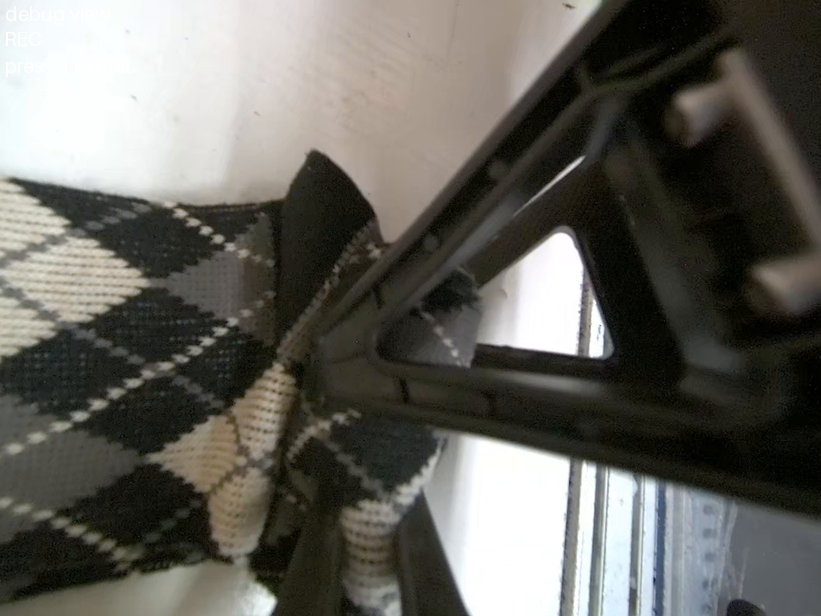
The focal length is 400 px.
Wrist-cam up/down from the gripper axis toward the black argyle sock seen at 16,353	up
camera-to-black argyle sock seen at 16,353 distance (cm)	8.0
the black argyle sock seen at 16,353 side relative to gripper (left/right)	left
